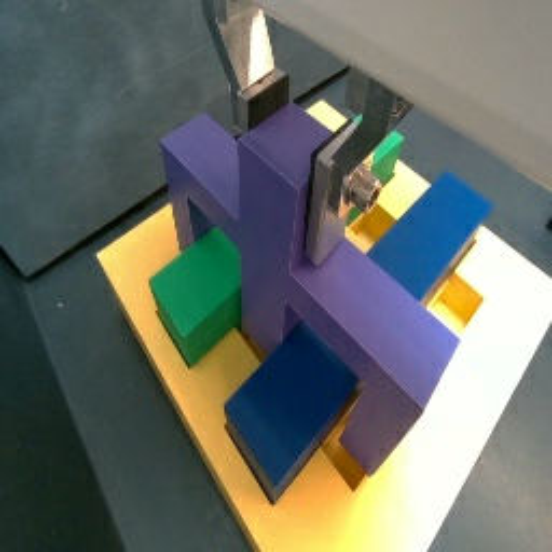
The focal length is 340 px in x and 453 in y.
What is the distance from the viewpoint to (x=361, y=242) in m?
0.279

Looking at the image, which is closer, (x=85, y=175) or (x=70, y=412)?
(x=70, y=412)

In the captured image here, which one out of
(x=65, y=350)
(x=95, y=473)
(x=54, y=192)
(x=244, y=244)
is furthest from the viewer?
(x=54, y=192)

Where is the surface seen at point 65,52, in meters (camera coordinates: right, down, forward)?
(-0.177, -0.147, 0.291)

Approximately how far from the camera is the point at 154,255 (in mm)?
236

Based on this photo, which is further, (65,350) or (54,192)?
(54,192)

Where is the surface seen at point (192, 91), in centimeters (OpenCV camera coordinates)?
(-7.9, -14.5, 34.8)

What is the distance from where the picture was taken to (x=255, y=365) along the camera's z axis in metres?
0.199

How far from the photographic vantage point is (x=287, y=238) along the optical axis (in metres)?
0.131

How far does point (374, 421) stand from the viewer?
14.3 centimetres

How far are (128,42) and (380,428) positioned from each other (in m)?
0.329

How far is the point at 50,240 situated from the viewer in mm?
292

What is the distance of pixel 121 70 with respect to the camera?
1.028ft

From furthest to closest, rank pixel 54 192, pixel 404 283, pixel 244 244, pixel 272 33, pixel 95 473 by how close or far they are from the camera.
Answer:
1. pixel 272 33
2. pixel 54 192
3. pixel 95 473
4. pixel 404 283
5. pixel 244 244

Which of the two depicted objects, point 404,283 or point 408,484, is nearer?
point 408,484

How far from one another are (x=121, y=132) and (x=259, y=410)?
255mm

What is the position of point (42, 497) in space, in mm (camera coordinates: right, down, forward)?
(-114, 82, 167)

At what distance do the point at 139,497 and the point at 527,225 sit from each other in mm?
384

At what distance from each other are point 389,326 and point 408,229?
0.325 feet

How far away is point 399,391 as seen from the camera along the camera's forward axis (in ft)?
0.398

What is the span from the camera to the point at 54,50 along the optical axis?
287 mm

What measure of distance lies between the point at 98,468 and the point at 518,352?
0.273 meters

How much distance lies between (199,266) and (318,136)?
95 mm
